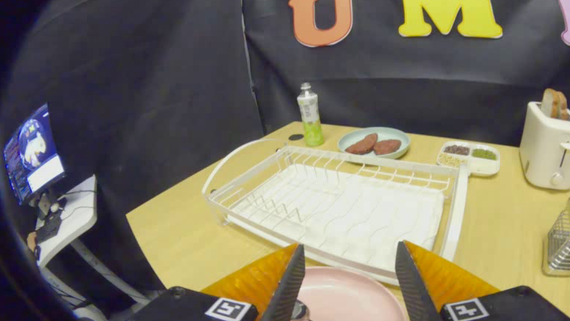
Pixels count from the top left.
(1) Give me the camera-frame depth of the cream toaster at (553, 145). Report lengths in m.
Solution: Around 0.215 m
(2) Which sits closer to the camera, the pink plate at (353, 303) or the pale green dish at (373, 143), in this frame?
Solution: The pink plate
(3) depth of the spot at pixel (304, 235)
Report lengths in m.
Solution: Around 0.364 m
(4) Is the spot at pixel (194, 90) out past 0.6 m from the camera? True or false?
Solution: True
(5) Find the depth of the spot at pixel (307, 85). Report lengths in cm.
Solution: Around 65.9 cm
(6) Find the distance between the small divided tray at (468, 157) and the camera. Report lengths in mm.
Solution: Around 454 mm
